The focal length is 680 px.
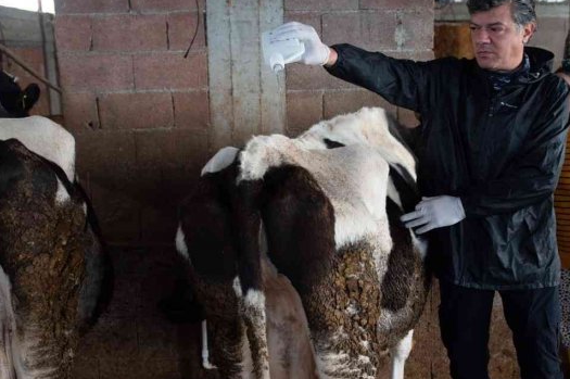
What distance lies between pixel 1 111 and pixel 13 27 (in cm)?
681

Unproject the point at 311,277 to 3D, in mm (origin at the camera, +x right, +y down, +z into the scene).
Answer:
(90, 303, 2317)

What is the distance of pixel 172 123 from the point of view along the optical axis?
4.08 meters

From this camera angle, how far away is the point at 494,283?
2.70 metres

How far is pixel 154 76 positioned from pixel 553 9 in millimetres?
8041

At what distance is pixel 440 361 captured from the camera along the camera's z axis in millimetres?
4108

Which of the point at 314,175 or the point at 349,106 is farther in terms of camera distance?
the point at 349,106

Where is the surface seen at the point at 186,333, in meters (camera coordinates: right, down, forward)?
(-0.60, 0.88, 4.14)

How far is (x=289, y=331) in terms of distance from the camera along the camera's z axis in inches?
104

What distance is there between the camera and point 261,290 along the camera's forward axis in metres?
2.33

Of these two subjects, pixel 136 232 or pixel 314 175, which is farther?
pixel 136 232

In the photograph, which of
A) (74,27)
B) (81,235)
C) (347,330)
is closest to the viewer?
(347,330)

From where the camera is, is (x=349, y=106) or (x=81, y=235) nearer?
(x=81, y=235)

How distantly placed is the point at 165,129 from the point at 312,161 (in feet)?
5.78

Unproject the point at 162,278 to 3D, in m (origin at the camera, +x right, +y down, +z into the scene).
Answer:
(-0.74, 0.54, 4.11)

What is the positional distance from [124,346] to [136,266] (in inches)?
20.4

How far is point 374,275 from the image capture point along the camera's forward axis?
2.46 metres

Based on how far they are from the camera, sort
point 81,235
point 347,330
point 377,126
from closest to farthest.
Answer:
point 347,330, point 81,235, point 377,126

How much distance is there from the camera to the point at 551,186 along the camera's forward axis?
8.46 feet

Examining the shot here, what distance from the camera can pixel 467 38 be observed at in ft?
23.0

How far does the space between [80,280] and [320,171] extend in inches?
43.9

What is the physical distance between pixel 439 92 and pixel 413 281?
81cm

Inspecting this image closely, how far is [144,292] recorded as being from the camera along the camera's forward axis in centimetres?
413
